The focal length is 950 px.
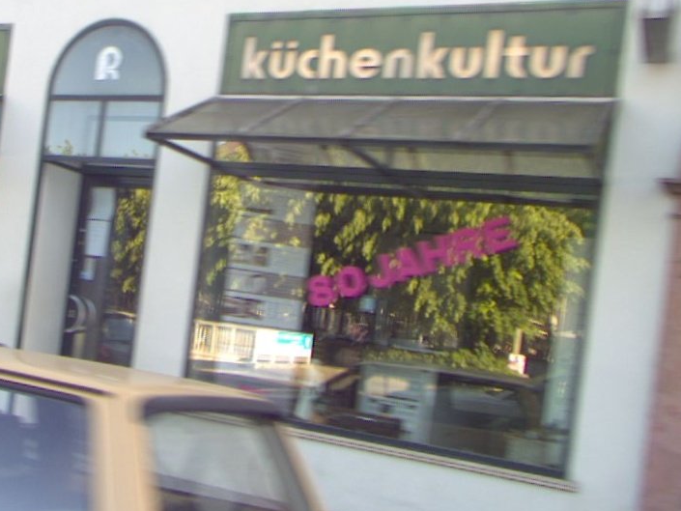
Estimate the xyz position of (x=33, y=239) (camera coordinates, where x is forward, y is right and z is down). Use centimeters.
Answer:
(756, -252, -15)

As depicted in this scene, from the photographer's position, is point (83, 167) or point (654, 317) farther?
point (83, 167)

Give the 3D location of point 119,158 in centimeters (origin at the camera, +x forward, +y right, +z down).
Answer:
(735, -174, -74)

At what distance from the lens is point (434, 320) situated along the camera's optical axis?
12.2 metres

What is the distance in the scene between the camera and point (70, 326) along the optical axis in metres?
8.07

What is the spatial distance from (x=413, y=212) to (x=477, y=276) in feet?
5.64

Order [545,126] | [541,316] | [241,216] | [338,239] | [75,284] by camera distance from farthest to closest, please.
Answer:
[338,239] → [541,316] → [75,284] → [241,216] → [545,126]

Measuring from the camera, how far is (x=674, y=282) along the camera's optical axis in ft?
19.9

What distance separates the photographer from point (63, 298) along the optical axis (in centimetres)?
806

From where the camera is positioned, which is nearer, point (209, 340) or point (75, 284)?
point (209, 340)

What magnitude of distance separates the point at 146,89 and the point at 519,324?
572 cm

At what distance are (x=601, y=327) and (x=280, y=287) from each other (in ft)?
7.46

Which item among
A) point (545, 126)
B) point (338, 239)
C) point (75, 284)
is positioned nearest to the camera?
point (545, 126)

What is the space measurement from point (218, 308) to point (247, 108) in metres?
1.60

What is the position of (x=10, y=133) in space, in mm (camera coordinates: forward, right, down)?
(7753, -2780, -1008)

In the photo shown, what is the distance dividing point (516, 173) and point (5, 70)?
13.8ft

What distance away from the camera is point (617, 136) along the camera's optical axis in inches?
247

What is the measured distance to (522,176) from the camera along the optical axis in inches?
253

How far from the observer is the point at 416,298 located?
1229 cm

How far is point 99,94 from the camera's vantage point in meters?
8.15

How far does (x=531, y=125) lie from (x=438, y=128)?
1.66 ft

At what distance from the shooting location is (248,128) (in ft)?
19.8
